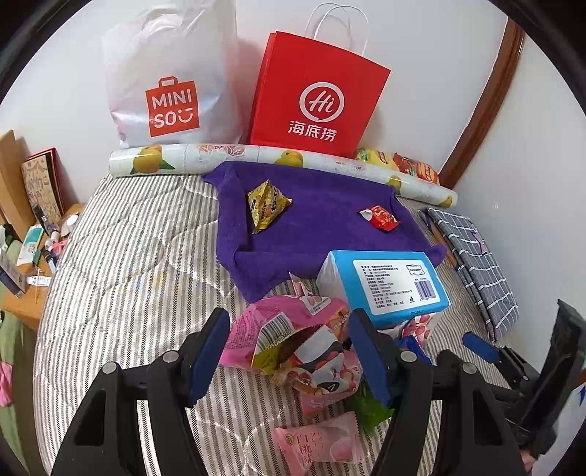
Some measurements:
What's the distance to the spot at pixel 106,260 from the camera position? 8.4 in
What's the distance to the spot at pixel 308,386 from the camera position? 5.5 in
What's the distance to the spot at pixel 282,330 from the camera position? 5.9 in
